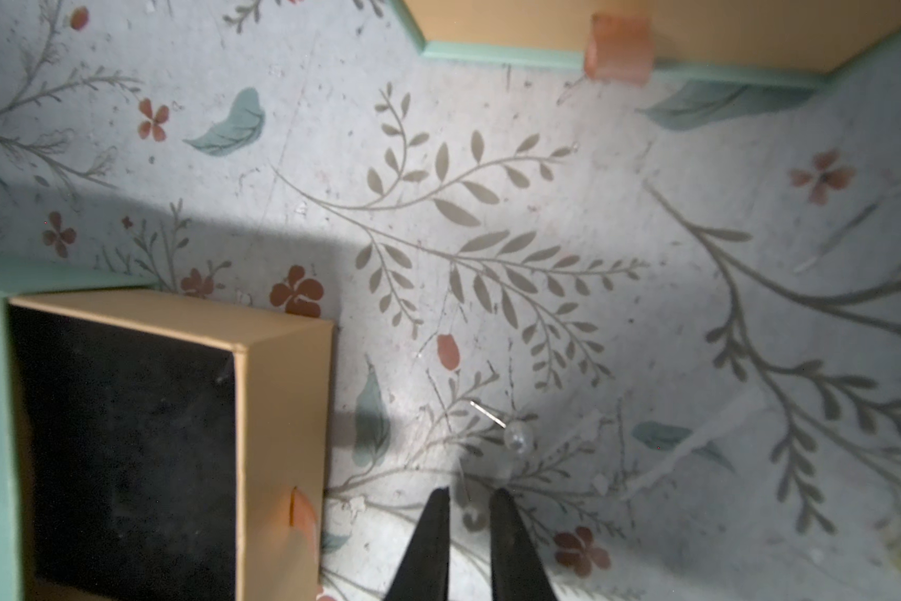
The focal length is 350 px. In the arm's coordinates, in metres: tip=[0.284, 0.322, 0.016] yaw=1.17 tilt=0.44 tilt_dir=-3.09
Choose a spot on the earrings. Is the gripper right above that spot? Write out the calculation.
Earrings: pixel (470, 511)
Going straight down, the gripper lands at: (480, 496)
Offset right in the image ≈ -0.003 m
Offset up in the image ≈ -0.004 m
Image right, in the arm's axes = (cos(yaw), sin(yaw)) = (cos(1.17), sin(1.17)) = (0.390, 0.921)
Image up, in the arm's axes = (-sin(yaw), cos(yaw)) = (-0.921, 0.390)
Move = offset right × image right + offset up × image up = -0.003 × (0.390, 0.921) + (-0.004) × (-0.921, 0.390) = (0.003, -0.004) m
New position = tip + move = (0.284, 0.322) + (0.003, -0.004) = (0.287, 0.318) m
Distance to move = √(0.003² + (-0.004)²) = 0.005 m
Lined up (within 0.02 m)? 0.005 < 0.02, so yes
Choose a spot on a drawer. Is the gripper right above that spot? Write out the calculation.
Drawer: pixel (126, 437)
Going straight down, the gripper lands at: (480, 496)
Offset right in the image ≈ -0.096 m
Offset up in the image ≈ 0.016 m
Image right, in the arm's axes = (cos(yaw), sin(yaw)) = (cos(1.17), sin(1.17)) = (0.390, 0.921)
Image up, in the arm's axes = (-sin(yaw), cos(yaw)) = (-0.921, 0.390)
Move = offset right × image right + offset up × image up = -0.096 × (0.390, 0.921) + 0.016 × (-0.921, 0.390) = (-0.052, -0.082) m
New position = tip + move = (0.284, 0.322) + (-0.052, -0.082) = (0.232, 0.240) m
Distance to move = √((-0.052)² + (-0.082)²) = 0.097 m
Lined up (within 0.02 m)? 0.097 ≥ 0.02, so no
